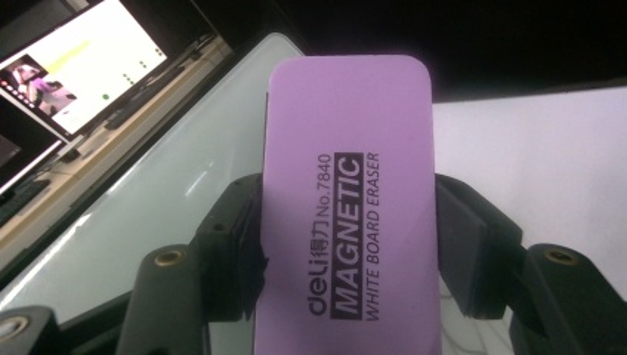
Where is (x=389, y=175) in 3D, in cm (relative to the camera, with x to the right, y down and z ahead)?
(2.0, 0.0, 8.1)

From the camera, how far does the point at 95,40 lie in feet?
4.868

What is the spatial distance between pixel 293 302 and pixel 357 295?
15 millimetres

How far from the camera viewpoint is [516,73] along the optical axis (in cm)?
51.6

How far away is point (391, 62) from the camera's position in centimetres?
8.7

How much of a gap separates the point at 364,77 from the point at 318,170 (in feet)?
0.093

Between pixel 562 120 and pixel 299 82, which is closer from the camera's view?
pixel 299 82

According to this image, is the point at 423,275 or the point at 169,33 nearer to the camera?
the point at 423,275

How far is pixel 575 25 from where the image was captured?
1.538ft

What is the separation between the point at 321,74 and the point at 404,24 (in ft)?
1.964

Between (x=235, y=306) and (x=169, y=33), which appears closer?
(x=235, y=306)

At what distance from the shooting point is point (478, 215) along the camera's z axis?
68 millimetres

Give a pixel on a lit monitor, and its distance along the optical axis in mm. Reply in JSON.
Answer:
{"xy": [89, 67], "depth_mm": 1499}

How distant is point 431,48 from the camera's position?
60.6 centimetres

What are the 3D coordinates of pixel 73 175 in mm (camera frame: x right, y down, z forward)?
(-1071, -7, 1423)

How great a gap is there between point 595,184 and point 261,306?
14.25 inches

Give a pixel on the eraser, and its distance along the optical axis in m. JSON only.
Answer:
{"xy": [348, 215], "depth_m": 0.079}

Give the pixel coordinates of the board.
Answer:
(185, 185)

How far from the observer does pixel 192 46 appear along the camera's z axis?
5.649ft

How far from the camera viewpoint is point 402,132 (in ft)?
0.273
